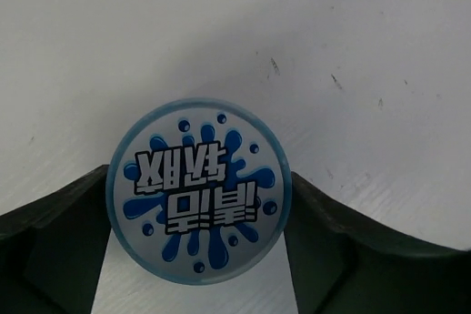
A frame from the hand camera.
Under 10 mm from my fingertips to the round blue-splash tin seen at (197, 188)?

no

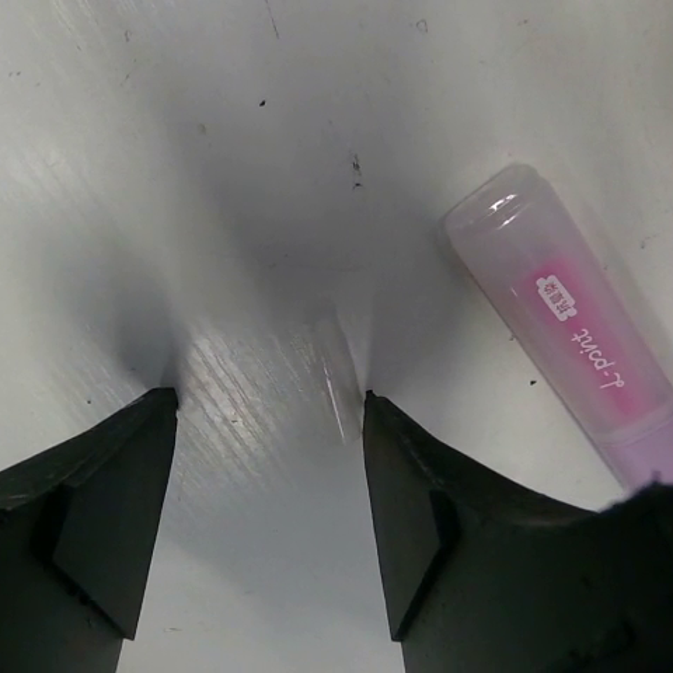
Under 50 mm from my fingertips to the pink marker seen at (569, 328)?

no

